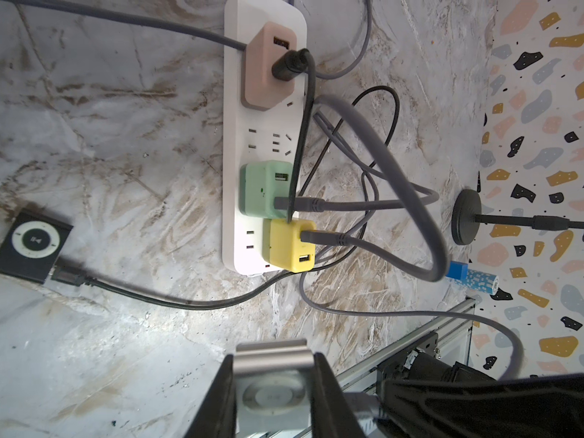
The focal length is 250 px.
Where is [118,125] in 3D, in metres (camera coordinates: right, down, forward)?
(-0.132, -0.066, 0.178)

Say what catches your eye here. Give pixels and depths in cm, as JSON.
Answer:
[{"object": "black stand", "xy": [465, 221], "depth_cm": 56.3}, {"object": "power strip", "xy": [258, 125], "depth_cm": 22.0}]

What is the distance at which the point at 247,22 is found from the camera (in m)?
0.21

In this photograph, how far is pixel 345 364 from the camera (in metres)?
0.38

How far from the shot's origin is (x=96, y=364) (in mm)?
180

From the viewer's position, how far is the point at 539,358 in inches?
23.85

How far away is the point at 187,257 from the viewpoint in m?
0.22

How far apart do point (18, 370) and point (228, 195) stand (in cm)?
19.0

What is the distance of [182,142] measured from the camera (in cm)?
20.8

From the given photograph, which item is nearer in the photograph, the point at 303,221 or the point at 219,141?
the point at 303,221

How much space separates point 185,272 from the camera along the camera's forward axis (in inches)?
8.59

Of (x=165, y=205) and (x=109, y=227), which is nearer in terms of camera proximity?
(x=109, y=227)

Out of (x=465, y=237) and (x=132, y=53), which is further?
(x=465, y=237)

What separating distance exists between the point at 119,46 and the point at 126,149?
0.226 ft

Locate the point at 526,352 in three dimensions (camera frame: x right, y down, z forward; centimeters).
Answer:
(55.1, 29.5, 62.0)

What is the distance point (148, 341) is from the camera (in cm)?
20.2

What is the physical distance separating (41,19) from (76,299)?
178 mm

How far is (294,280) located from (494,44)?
734mm
